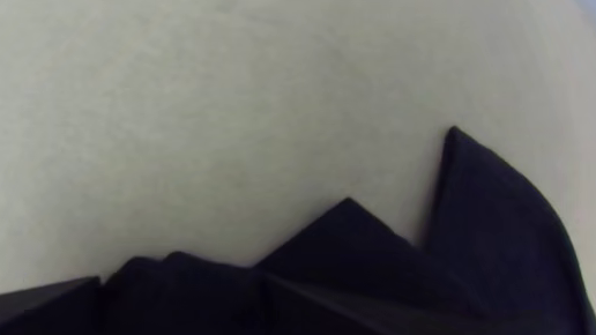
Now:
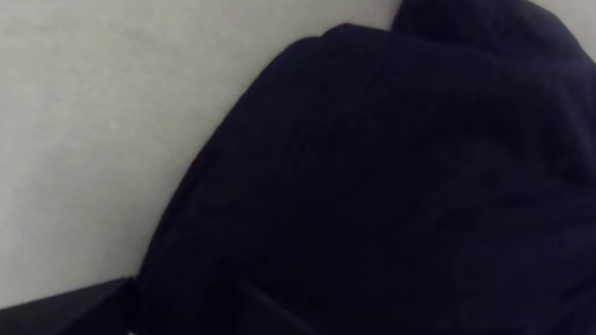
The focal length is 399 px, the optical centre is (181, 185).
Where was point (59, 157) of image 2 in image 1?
[265, 140]
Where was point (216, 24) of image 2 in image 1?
[396, 65]
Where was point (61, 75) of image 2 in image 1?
[274, 67]
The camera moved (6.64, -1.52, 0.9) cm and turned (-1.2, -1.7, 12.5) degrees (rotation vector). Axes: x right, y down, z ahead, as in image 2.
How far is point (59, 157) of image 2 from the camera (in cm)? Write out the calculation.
Match in image 1: (265, 140)
Lens distortion: small
Without the rotation = (265, 140) rotated by (1.2, 1.7, -12.5) degrees = (265, 113)
Parallax in x = 265 - 59 = 206 px
Pixels from centre = 265 - 181 = 84 px
Depth = (focal length * move right - pixels from centre * move ahead) / parallax = (399 * 6.64 - 84 * 0.9) / 206 = (2649.36 - 75.6) / 206 = 2573.76 / 206 = 12.5 cm
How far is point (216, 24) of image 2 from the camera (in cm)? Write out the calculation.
Match in image 1: (396, 65)
Lens distortion: too large to triangulate
Depth by eye ≈ 12.6 cm
